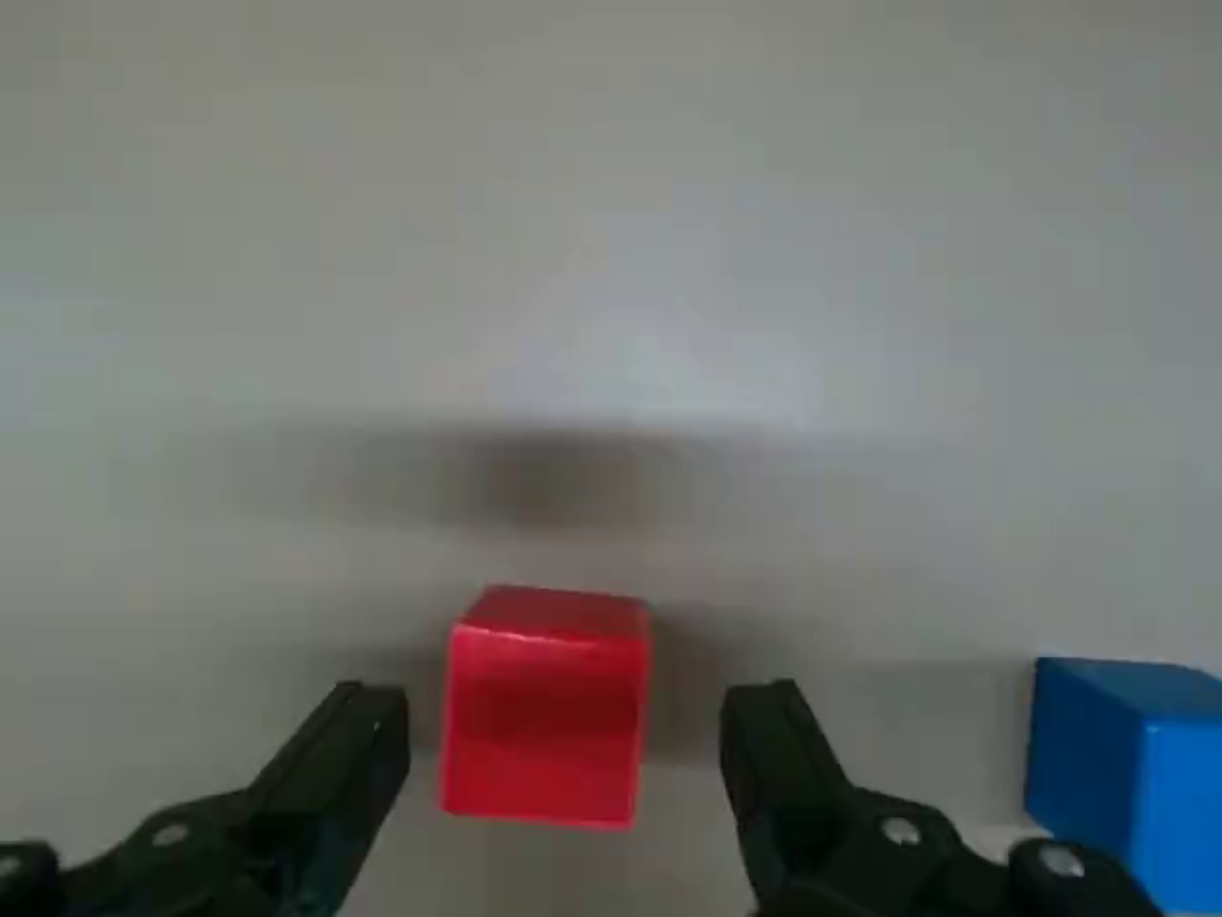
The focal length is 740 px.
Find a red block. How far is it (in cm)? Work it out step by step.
Position in the image: (547, 707)
Endpoints: (444, 697), (644, 715)
Size in the image = sqrt((644 - 444)^2 + (715 - 697)^2) = 201 px
Physical size ≈ 4.6 cm
Distance = focal length * physical size / size in the image = 740 * 4.6 / 201 = 16.9 cm
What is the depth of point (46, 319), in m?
0.222
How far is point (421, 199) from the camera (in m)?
0.220
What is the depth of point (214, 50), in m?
0.217
